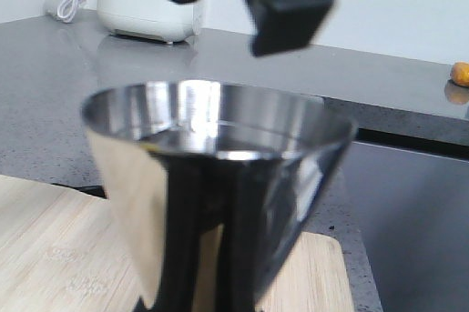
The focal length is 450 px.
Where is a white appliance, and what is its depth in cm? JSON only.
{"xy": [163, 20], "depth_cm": 88.1}
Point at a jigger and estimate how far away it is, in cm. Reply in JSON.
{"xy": [215, 168], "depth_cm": 6.2}
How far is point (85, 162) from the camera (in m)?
0.384
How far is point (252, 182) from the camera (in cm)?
6.4
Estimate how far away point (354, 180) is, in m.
0.733
